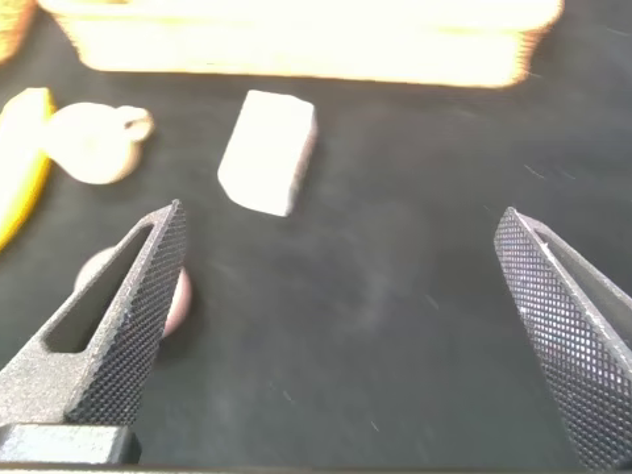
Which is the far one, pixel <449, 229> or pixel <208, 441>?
Pixel <449, 229>.

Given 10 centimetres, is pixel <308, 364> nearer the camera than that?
No.

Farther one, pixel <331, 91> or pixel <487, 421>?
Pixel <331, 91>.

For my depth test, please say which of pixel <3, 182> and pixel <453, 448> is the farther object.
Pixel <3, 182>.

